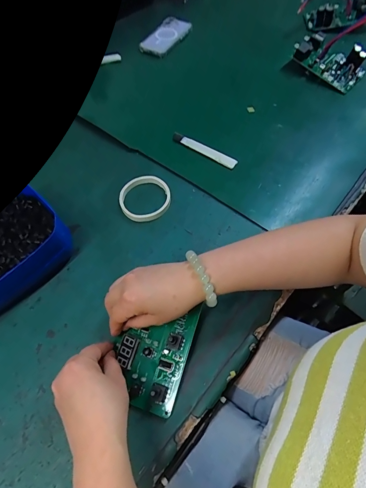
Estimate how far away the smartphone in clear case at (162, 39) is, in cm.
78.8
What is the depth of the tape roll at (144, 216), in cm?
52.7
